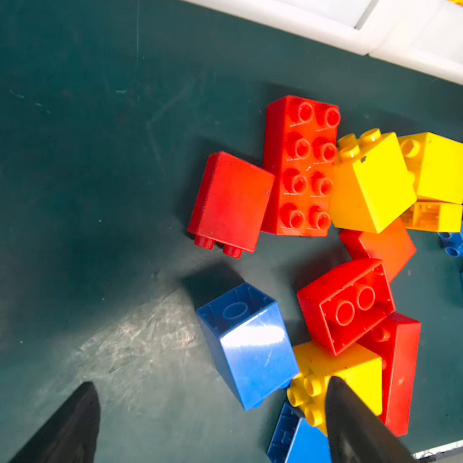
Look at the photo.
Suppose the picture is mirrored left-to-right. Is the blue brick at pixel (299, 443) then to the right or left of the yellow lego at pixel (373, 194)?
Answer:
right
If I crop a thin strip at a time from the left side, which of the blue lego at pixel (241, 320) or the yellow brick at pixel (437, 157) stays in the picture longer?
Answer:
the yellow brick
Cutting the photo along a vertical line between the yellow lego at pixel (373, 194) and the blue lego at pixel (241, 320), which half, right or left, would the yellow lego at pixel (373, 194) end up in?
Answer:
right
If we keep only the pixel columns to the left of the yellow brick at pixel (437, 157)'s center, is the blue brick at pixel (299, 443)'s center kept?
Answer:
yes
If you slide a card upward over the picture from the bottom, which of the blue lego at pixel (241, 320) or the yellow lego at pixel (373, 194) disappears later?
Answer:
the yellow lego
